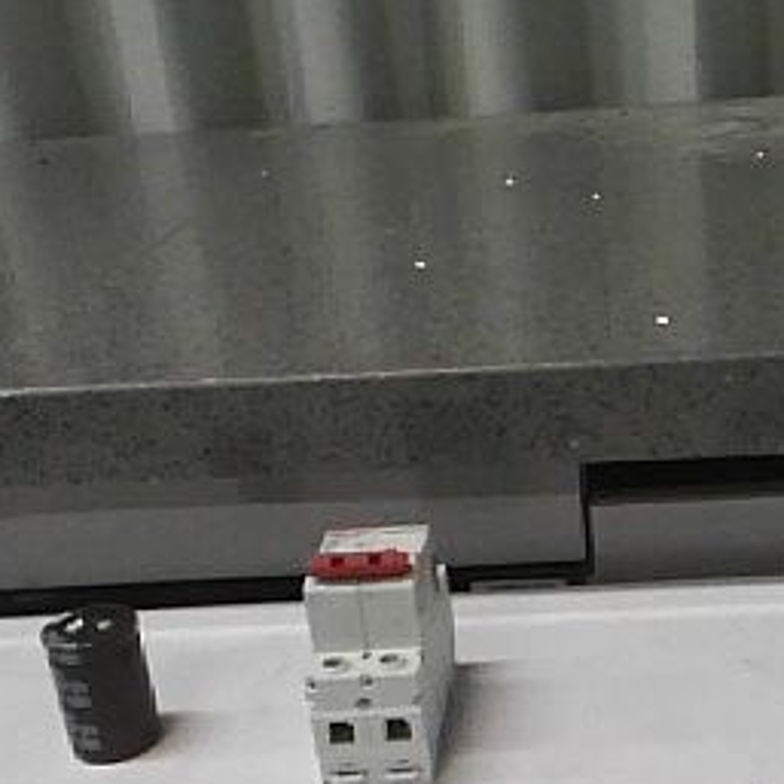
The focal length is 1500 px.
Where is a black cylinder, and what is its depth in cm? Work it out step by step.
Position in the image: (93, 645)
Endpoints: (83, 607), (124, 757)
Size in pixels = sqrt((124 - 83)^2 + (757 - 607)^2) = 156 px
True size ≈ 5.2 cm
Depth = focal length * true size / size in pixels = 1500 * 5.2 / 156 = 50.0 cm
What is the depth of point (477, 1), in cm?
106.0
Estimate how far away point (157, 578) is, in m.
0.606
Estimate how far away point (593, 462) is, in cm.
56.5
